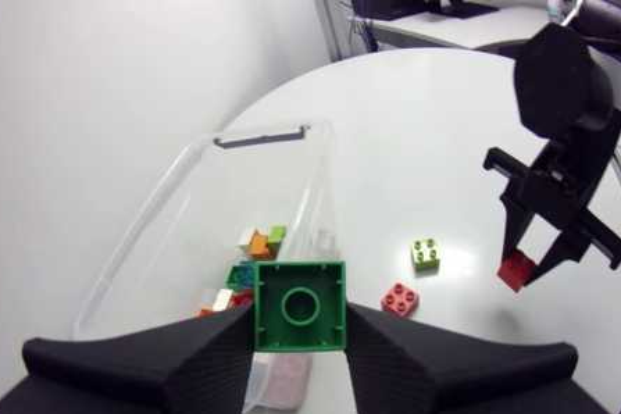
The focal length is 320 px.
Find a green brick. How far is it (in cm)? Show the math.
Pixel: (299, 286)
Edge pixels: (300, 263), (300, 350)
Span in pixels = 350 − 263 = 87 px
Real span ≈ 3.0 cm
Distance from the camera = focal length × real span / span in pixels = 320 × 3.0 / 87 = 11.0 cm
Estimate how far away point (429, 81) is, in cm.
66.1
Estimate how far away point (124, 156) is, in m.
0.54
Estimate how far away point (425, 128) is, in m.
0.54
